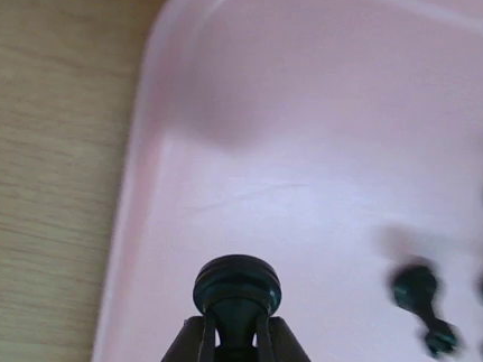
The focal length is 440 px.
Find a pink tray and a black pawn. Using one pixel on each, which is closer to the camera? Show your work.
Pink tray: at (343, 86), depth ~ 11.2 cm
Black pawn: at (415, 286), depth ~ 14.6 cm
Compare the depths: 11.2 < 14.6
Closer: pink tray
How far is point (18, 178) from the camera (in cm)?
12.7
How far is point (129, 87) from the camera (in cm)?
11.3
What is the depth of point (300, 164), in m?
0.125
